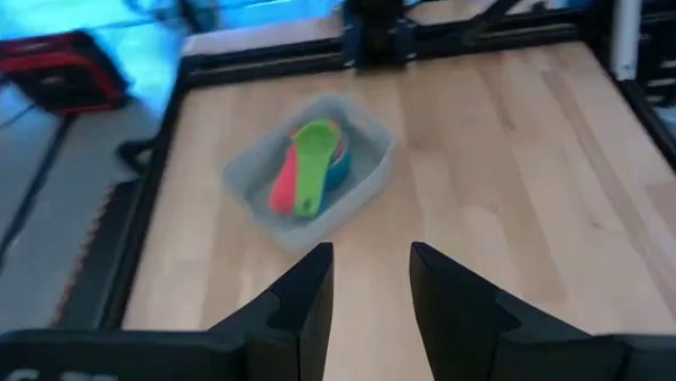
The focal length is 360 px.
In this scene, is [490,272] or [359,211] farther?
[359,211]

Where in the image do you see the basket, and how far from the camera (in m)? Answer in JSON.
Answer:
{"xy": [354, 193], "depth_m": 0.450}

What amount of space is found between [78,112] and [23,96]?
373 mm

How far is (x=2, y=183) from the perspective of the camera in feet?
6.094

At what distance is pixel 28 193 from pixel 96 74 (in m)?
0.708

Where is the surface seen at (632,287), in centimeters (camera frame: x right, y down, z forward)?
(32.6, 10.7, 39.8)

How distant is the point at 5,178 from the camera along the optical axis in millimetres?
1878

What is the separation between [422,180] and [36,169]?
2.192m

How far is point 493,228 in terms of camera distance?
0.456 m

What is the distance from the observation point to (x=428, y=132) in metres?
0.557

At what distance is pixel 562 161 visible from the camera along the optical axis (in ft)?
1.637

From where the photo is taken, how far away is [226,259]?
1.567 ft

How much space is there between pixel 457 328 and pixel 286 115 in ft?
1.882

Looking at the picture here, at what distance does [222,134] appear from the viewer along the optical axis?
607 mm

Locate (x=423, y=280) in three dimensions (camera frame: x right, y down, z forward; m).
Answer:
(0.022, 0.023, 0.092)

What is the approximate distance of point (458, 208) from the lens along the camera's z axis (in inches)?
18.85

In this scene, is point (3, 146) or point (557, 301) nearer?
point (557, 301)

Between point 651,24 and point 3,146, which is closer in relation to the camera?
point 651,24
